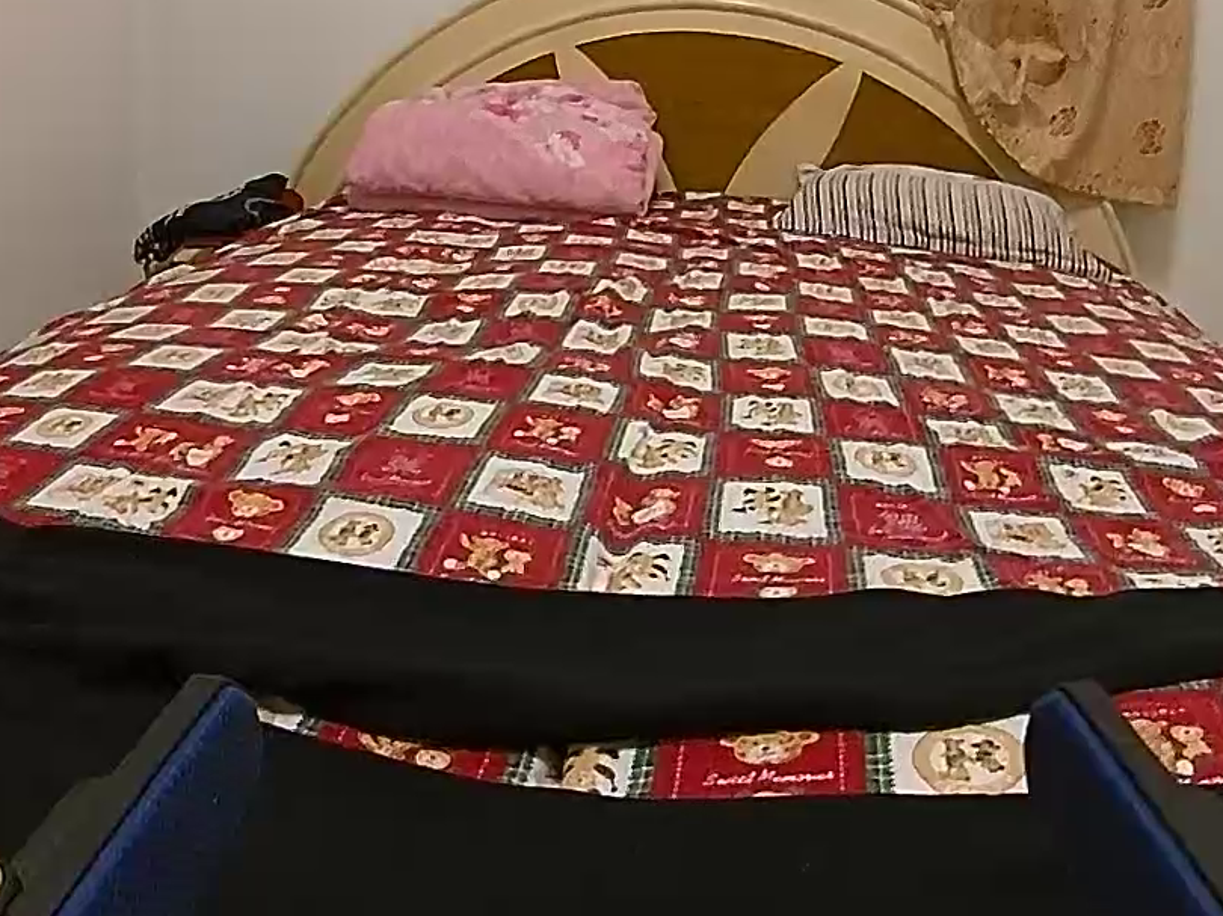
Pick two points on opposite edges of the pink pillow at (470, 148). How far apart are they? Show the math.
True span ≈ 58.8 cm
Opposite edges: (355, 148), (662, 148)
Span in pixels = 662 - 355 = 307 px
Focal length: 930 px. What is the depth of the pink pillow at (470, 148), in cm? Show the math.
Depth = focal length * true span / span in pixels = 930 * 58.8 / 307 = 178.1 cm
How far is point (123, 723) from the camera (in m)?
0.38
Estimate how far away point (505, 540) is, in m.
0.60
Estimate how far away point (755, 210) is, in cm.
181.2
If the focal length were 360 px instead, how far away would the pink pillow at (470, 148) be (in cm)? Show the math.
Depth = focal length * true span / span in pixels = 360 * 58.8 / 307 = 69.0 cm
